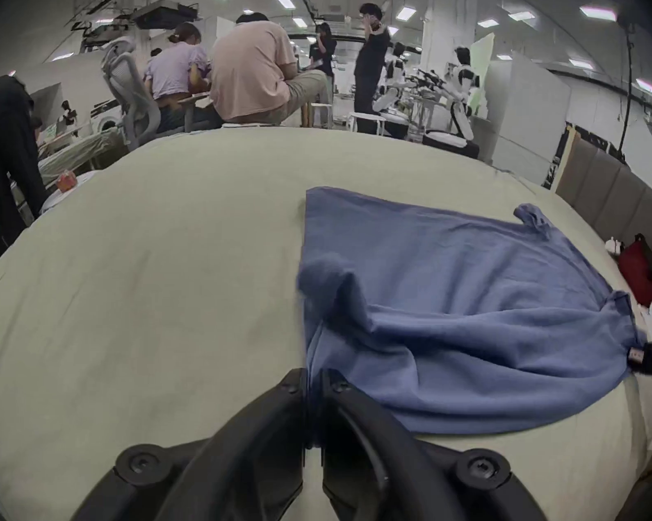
1. Which is the far one, the spot at (x=111, y=321) or the spot at (x=112, y=257)? Reply in plain English.
Comparing how far the spot at (x=111, y=321) and the spot at (x=112, y=257) are from the camera, the farther is the spot at (x=112, y=257).
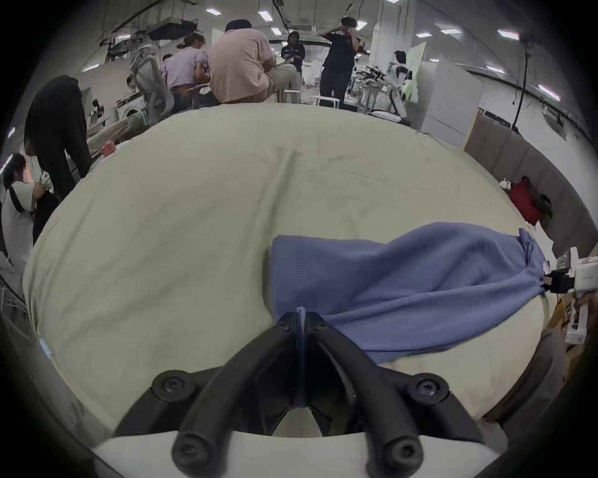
2. Which is the far one, the spot at (x=197, y=188) or the shirt at pixel (x=404, y=284)? Reply in plain English.
Comparing how far the spot at (x=197, y=188) and the shirt at pixel (x=404, y=284) are from the camera, the farther is the spot at (x=197, y=188).
